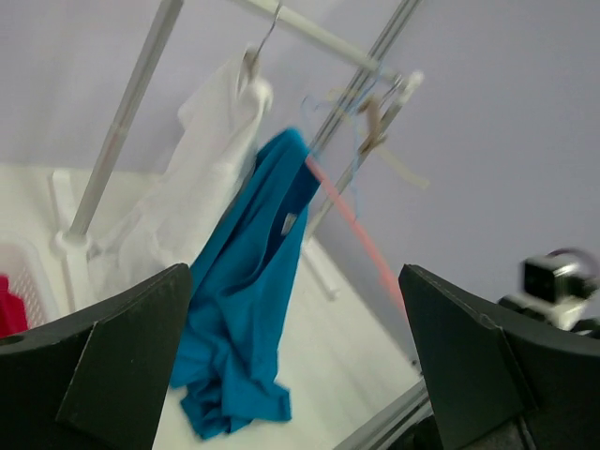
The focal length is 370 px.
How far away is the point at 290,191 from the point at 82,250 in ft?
1.288

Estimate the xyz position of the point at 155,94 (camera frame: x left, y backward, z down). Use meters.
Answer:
(0.295, -0.731, -0.270)

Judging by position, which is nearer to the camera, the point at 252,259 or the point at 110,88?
the point at 252,259

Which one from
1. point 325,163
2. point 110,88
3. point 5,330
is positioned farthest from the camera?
point 325,163

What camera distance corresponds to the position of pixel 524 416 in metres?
0.071

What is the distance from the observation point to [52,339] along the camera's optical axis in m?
0.074

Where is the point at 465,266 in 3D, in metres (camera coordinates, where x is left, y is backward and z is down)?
(-0.386, -0.855, 0.090)

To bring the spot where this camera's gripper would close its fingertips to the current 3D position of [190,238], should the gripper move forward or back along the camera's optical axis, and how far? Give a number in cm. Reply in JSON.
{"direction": "forward", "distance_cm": 27.9}

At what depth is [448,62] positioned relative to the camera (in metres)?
0.859

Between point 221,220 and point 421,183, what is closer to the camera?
point 221,220

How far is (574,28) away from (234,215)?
0.750 metres

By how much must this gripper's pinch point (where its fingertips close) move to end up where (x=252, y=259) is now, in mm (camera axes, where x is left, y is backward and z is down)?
(59, -306, 19)

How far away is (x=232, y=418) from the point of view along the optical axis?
520mm

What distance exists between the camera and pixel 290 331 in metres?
0.742

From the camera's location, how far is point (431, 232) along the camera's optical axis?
0.907m

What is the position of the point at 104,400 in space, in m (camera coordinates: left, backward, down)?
(0.046, -0.084, 0.040)

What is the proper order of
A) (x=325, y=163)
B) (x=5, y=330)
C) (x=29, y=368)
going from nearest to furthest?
(x=29, y=368) < (x=5, y=330) < (x=325, y=163)

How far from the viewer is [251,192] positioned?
16.95 inches

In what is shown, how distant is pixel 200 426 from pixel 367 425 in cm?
32.3

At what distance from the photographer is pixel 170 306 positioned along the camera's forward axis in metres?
0.126

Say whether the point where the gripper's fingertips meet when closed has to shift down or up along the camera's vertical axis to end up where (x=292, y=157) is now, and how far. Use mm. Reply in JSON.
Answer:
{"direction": "up", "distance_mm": 98}

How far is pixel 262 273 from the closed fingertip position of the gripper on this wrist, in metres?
0.307

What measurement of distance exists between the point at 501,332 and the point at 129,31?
733 mm

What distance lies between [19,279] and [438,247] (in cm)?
82.2

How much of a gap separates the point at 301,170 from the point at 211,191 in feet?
0.349

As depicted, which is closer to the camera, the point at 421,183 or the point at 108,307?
the point at 108,307

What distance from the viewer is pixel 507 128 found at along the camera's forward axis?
2.560 feet
